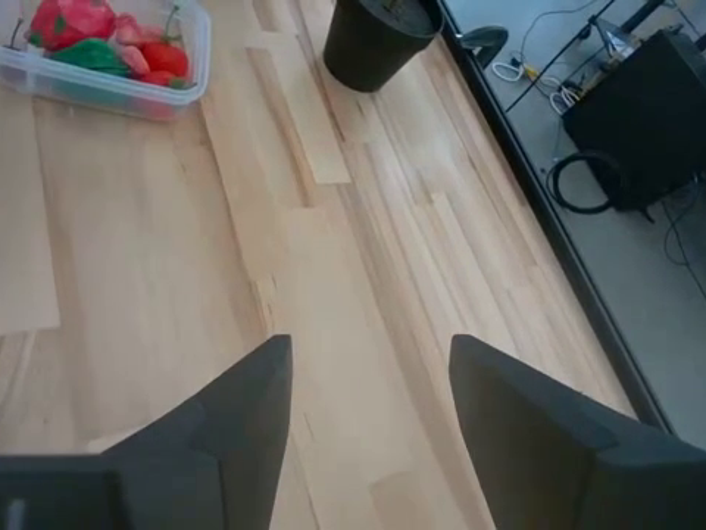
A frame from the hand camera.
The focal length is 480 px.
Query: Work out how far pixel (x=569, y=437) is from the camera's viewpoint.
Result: Pixel (x=569, y=437) sits about 2.5 in away.
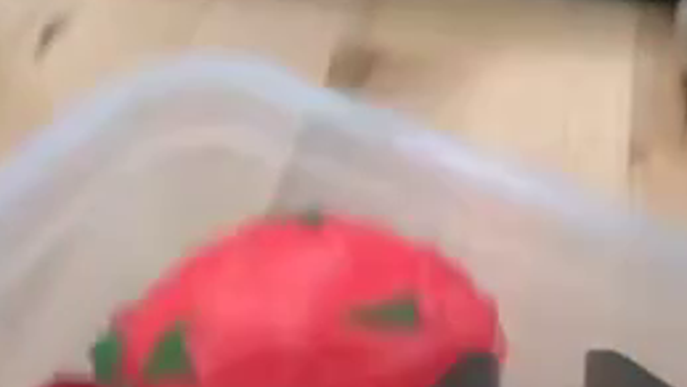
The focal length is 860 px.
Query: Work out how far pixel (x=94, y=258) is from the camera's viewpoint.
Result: Pixel (x=94, y=258) sits about 8.8 in away.
